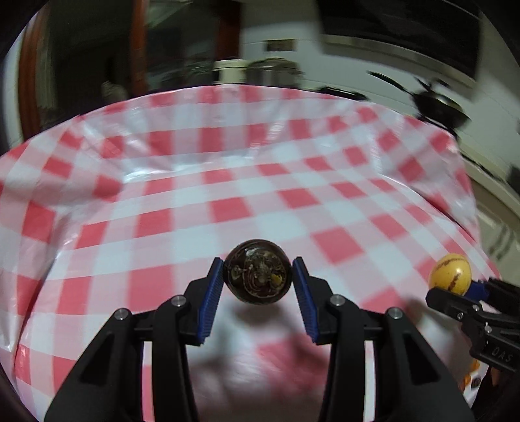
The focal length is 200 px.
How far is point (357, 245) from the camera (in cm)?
23.4
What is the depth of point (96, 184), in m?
0.260
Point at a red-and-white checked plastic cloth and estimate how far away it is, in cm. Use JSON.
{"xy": [341, 243], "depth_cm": 23.6}
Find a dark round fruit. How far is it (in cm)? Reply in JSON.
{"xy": [258, 272], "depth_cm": 10.2}
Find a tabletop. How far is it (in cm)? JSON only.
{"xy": [227, 208], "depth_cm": 28.8}
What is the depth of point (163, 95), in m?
0.335
